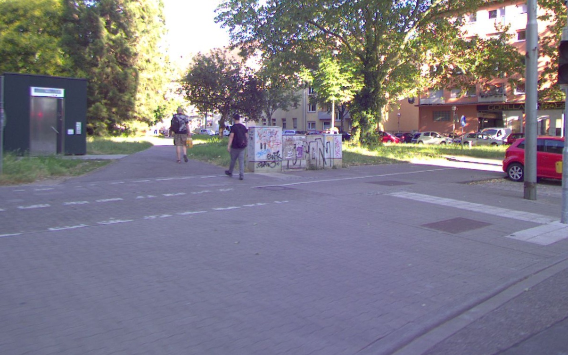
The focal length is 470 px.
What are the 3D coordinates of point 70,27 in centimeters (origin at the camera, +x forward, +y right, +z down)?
(3272, -1538, -1042)

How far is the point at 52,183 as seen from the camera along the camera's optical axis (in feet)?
36.7

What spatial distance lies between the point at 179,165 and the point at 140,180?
326 centimetres

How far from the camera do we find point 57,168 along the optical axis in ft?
41.5

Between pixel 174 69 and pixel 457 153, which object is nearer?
pixel 457 153

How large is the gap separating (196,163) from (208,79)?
29.1m

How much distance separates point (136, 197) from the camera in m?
9.28

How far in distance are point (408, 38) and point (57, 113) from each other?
94.7ft

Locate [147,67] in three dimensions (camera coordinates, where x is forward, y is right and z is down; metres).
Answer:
(35.61, -10.63, -8.22)

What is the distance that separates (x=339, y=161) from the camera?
1741 centimetres

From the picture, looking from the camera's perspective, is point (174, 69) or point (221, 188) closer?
point (221, 188)

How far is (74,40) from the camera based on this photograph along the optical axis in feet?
107

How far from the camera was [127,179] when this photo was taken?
11947mm

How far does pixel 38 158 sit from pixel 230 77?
31247 millimetres

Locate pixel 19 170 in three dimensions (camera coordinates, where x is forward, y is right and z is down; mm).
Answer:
(11936, -6793, -184)

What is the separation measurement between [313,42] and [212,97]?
11.8 meters

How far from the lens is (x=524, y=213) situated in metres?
8.81

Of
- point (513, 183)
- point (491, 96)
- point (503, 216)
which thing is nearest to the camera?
point (503, 216)

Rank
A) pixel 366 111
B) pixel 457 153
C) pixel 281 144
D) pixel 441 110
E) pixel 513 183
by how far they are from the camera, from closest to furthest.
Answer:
pixel 513 183, pixel 281 144, pixel 457 153, pixel 366 111, pixel 441 110

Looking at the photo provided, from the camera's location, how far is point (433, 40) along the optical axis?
1404 inches

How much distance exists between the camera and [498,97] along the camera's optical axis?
5173 cm

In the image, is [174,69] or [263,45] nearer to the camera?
[263,45]

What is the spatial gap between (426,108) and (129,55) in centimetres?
3904
